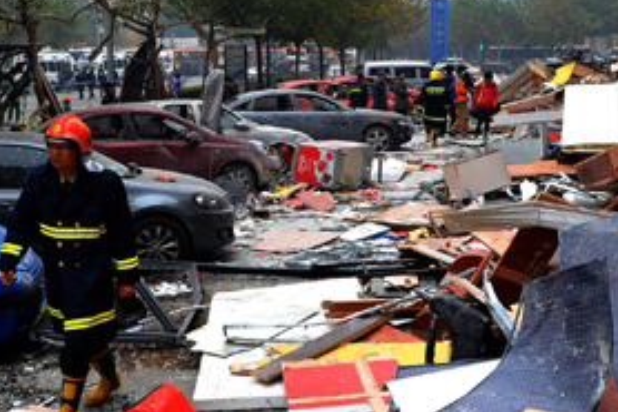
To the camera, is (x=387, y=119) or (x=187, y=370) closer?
(x=187, y=370)

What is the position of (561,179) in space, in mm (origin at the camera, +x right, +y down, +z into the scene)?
(2716, -293, 10370)

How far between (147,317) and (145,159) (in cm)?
529

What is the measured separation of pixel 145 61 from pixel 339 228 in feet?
41.1

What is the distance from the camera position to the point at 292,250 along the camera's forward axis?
10984 millimetres

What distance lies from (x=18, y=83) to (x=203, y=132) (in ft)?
19.7

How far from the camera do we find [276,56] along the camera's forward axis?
6921cm

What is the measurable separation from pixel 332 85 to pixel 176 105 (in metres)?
11.5

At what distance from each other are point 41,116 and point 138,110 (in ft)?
22.1

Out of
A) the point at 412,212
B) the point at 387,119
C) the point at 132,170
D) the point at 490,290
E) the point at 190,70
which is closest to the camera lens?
the point at 490,290

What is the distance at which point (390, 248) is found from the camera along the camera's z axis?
33.5 ft

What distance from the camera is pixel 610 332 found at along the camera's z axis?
4.31 m

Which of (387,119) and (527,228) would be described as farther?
(387,119)

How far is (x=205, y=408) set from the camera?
238 inches

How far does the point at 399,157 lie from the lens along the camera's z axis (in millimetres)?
19956

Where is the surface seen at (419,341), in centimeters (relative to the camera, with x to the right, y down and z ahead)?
(73, 91, 642)

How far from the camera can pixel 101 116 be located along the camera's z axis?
42.5ft

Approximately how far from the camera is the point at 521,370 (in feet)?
14.6

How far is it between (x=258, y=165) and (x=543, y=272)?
26.0 feet

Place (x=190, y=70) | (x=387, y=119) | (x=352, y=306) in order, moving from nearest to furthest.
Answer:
1. (x=352, y=306)
2. (x=387, y=119)
3. (x=190, y=70)

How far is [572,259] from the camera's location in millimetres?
5391

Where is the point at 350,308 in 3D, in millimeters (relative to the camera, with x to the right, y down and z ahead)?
(317, 798, 7450)

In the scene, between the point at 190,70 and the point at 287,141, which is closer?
the point at 287,141
